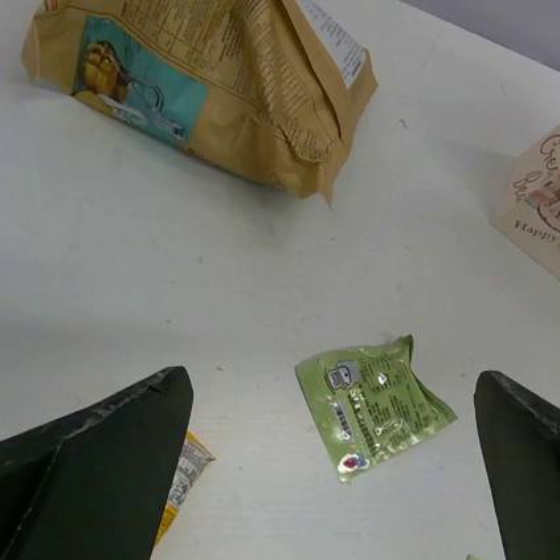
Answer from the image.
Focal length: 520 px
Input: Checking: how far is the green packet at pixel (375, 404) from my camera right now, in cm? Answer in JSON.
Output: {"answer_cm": 39.4}
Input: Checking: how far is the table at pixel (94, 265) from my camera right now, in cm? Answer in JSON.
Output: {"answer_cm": 34.1}
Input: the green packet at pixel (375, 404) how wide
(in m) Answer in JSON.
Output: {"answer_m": 0.085}
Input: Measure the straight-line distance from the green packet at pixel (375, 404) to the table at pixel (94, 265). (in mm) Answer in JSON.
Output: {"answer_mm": 219}
